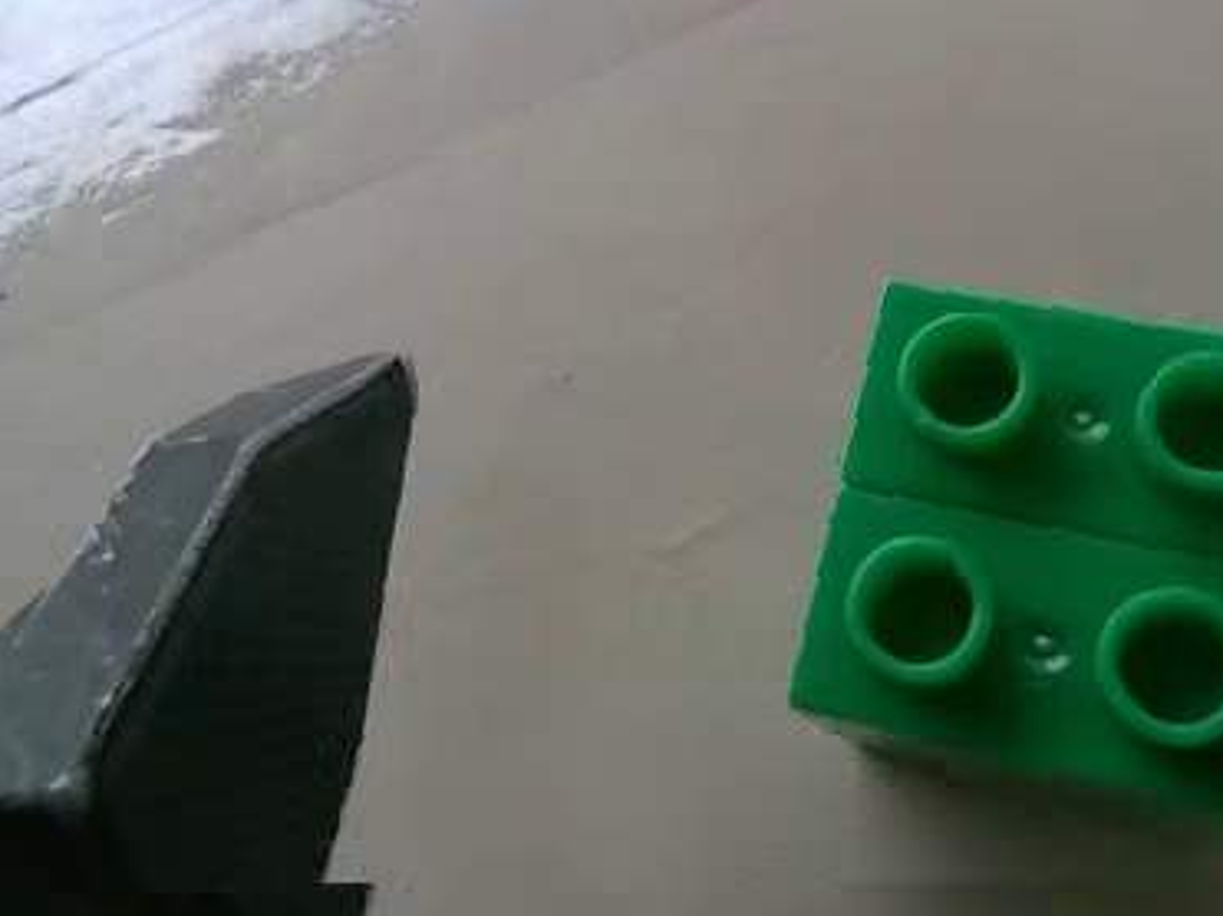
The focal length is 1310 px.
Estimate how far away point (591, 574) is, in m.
0.118
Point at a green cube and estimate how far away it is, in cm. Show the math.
Position in the image: (1066, 551)
Edges: (1030, 783), (1119, 317)
Size in the image = √((1119 − 1030)² + (783 − 317)²) = 474 px
Real size ≈ 3.2 cm
Distance from the camera = focal length × real size ÷ size in the image = 1310 × 3.2 ÷ 474 = 8.8 cm
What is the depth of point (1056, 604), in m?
0.086
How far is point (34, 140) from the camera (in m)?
0.149
